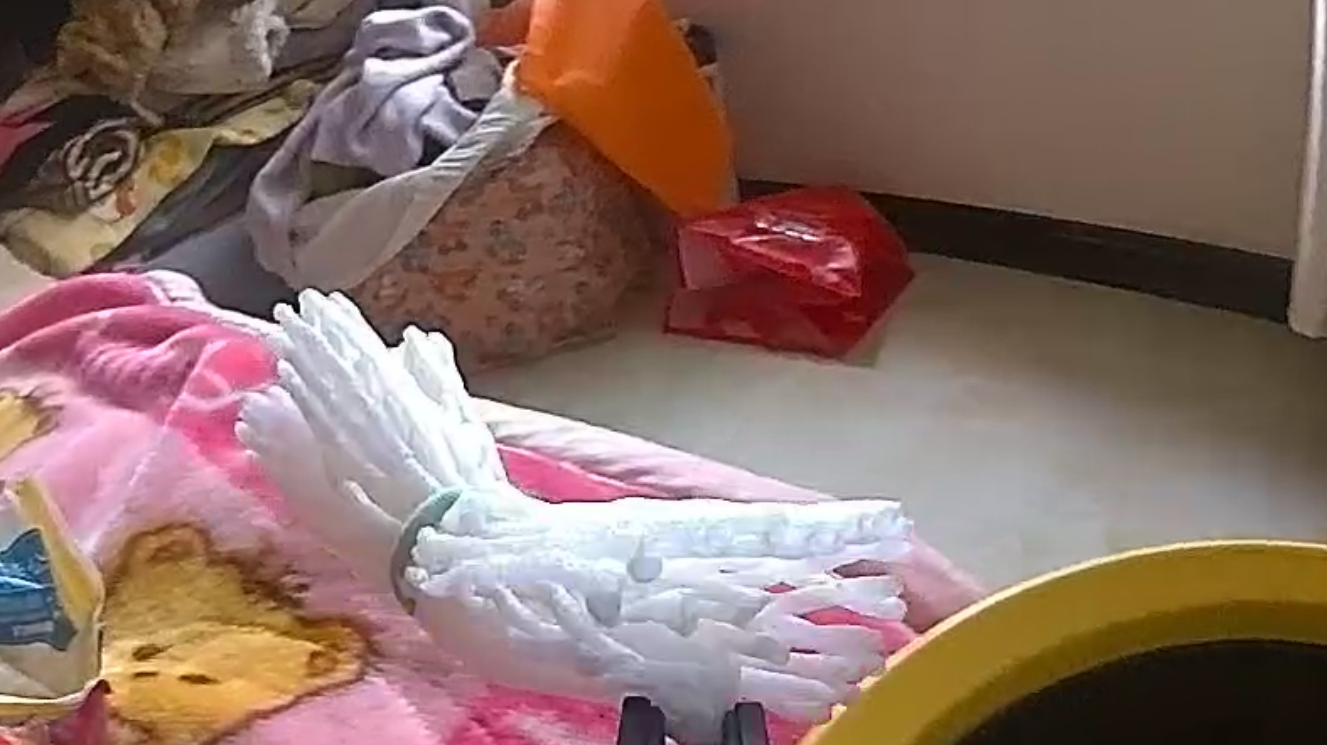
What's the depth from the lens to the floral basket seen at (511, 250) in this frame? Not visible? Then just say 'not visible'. 145 centimeters
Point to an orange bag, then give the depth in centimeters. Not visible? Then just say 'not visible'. (623, 81), 141 centimeters
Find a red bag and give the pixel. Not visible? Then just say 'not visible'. (784, 267)
